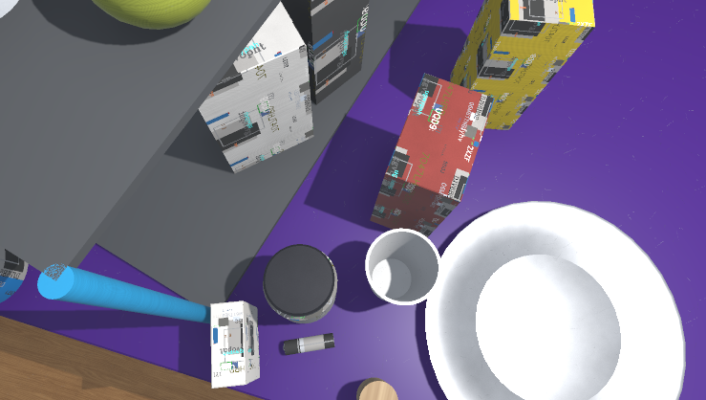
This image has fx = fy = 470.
- What's the distance to the jar seen at <300, 283> from the camera position?
A. 15.5 cm B. 24.9 cm C. 40.0 cm D. 64.3 cm
- C. 40.0 cm
- Tell me the distance from the camera to the box seen at <524, 35>.
A. 58.0 cm B. 39.3 cm
- B. 39.3 cm
- I need to know which is nearer the camera, the point at <528, 242> or the point at <70, 47>.
A. the point at <528, 242> B. the point at <70, 47>
- B. the point at <70, 47>
- Work out whether the point at <576, 218> or the point at <145, 24> is the more distant one.
A. the point at <145, 24> B. the point at <576, 218>
- B. the point at <576, 218>
- camera to the point at <399, 237> distance pls
A. 44.5 cm B. 22.7 cm
- A. 44.5 cm
- Give me the depth of the point at <332, 116>.
A. 54.9 cm B. 38.6 cm C. 27.2 cm D. 78.1 cm
- A. 54.9 cm
- Say the depth of the point at <670, 361>.
A. 47.7 cm B. 30.6 cm C. 19.7 cm
- A. 47.7 cm
